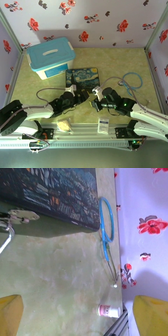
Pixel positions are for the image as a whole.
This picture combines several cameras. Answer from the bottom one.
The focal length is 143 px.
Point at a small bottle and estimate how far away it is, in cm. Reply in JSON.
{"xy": [108, 310], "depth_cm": 35.7}
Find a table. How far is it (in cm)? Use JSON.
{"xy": [69, 270], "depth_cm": 27.4}
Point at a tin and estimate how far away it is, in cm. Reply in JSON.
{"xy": [50, 190], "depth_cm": 11.1}
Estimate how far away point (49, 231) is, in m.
0.168
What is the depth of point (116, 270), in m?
0.547
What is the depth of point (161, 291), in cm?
58.6
